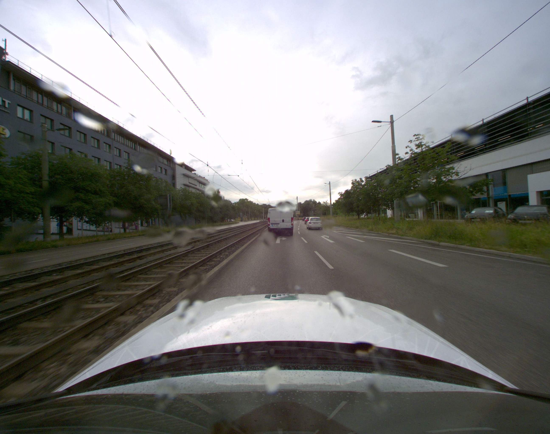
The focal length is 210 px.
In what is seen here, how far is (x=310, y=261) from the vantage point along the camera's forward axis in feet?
22.8

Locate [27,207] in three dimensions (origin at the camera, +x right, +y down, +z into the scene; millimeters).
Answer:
(-19129, -633, 15632)

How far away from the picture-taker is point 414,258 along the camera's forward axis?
711 cm

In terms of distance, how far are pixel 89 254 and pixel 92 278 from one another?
301 inches

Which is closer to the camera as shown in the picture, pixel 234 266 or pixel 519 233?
pixel 234 266

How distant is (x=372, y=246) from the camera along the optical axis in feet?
32.8

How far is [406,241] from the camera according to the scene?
38.7ft

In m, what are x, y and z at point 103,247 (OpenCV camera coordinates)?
(-12.91, 2.28, 15.12)

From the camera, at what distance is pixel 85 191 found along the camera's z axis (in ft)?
70.6

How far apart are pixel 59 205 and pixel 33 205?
4849mm

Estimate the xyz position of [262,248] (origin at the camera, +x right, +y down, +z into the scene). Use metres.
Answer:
(-0.80, 1.55, 9.84)

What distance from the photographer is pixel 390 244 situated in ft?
35.6

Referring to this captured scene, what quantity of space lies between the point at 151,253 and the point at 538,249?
14.9 metres

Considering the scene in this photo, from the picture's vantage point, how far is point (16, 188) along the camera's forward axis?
15.2 metres

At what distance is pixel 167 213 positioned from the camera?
36.0 meters

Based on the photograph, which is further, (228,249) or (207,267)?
(228,249)

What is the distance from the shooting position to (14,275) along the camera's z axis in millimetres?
6295

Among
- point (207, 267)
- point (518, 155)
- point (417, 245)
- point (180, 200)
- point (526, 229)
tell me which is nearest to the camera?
point (207, 267)

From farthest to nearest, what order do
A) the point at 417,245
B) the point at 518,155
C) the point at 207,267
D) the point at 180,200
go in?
the point at 180,200
the point at 518,155
the point at 417,245
the point at 207,267

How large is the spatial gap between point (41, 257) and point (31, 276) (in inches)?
297

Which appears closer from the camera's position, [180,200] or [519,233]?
[519,233]

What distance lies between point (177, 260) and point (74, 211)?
2019cm

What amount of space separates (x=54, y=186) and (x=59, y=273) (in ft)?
67.0
